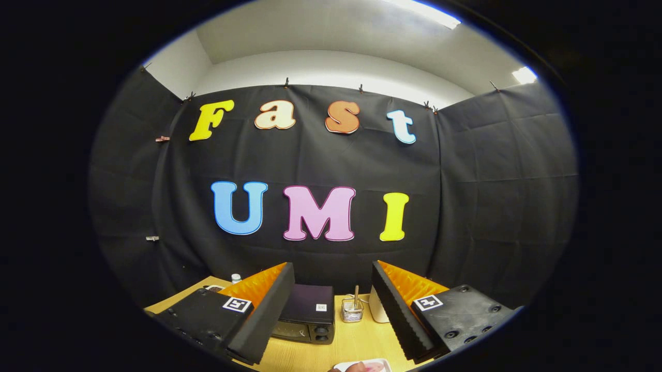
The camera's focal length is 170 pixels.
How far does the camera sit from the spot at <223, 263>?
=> about 28.0 inches
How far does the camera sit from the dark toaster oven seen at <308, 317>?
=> about 12.1 inches
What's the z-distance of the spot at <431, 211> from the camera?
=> about 36.4 inches
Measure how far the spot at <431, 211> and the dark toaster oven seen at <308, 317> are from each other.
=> about 36.7 inches
